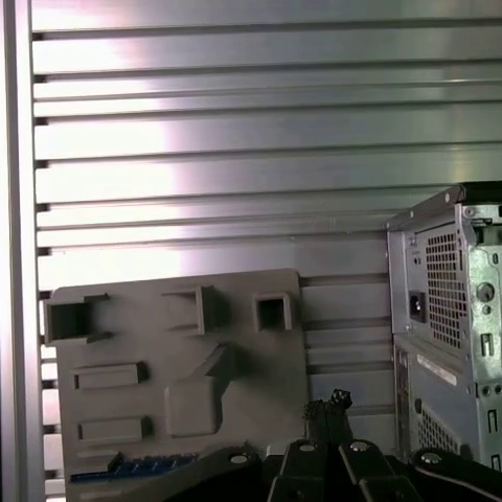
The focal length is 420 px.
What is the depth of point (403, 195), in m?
0.383
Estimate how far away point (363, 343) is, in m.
0.378
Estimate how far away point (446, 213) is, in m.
0.247
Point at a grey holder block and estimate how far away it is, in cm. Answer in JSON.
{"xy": [194, 413], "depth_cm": 22.7}
